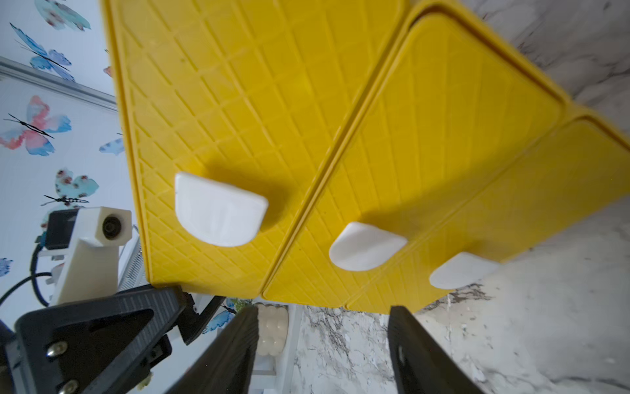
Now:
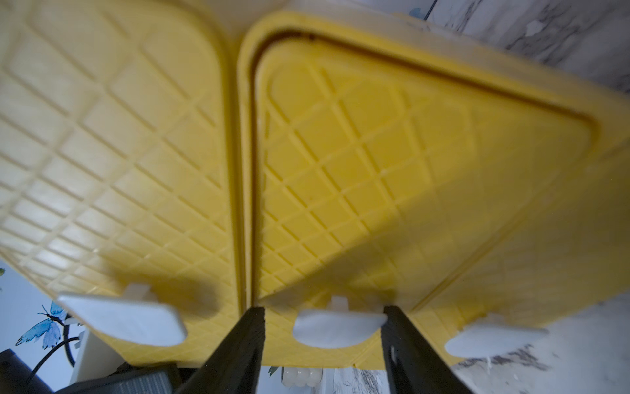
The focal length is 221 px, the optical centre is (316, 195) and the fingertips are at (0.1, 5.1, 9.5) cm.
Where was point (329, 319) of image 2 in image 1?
[367, 233]
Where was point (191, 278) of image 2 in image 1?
[278, 183]
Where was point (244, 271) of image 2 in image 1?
[318, 186]
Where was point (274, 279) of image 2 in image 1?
[331, 200]
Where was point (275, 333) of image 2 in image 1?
[308, 250]
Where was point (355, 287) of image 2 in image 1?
[388, 213]
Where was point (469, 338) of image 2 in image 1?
[449, 268]
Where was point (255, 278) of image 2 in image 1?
[319, 196]
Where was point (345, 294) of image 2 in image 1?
[378, 219]
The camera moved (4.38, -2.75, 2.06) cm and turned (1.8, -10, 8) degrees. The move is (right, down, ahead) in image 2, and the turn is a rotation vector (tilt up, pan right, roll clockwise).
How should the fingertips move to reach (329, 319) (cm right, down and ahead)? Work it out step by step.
Match in image 1: (367, 233)
Lens distortion: small
Corrected for the turn = (367, 233) rotated by (-1.8, 10, -8) degrees = (416, 232)
Parallax in x = 416 - 329 = 87 px
Pixels from centre = 416 - 316 = 100 px
Depth = (focal length * move right - pixels from centre * move ahead) / parallax = (221 * 4.38 - 100 * 2.06) / 87 = (967.98 - 206) / 87 = 761.98 / 87 = 8.8 cm
Right of the camera: about 0.5 cm
Down from the camera: about 4.6 cm
From the fingertips = (right, down, depth) - fingertips = (0.5, 4.6, 8.8) - (0.1, 5.1, 9.5) = (0.4, -0.5, -0.7) cm
Would closing now pinch that exact spot? yes
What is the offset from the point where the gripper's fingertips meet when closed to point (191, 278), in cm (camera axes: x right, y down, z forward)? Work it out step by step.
Match in image 1: (278, 183)
Lens distortion: small
Corrected for the turn = (278, 183) rotated by (-1.8, 10, -8) degrees = (316, 193)
Parallax in x = 316 - 191 = 125 px
Pixels from centre = 316 - 316 = 0 px
Depth = (focal length * move right - pixels from centre * move ahead) / parallax = (221 * 4.38 - 0 * 2.06) / 125 = (967.98 - 0) / 125 = 967.98 / 125 = 7.7 cm
Right of the camera: about -4.4 cm
Down from the camera: about 2.7 cm
From the fingertips = (right, down, depth) - fingertips = (-4.4, 2.7, 7.7) - (0.1, 5.1, 9.5) = (-4.5, -2.4, -1.8) cm
Would closing now pinch that exact spot? no
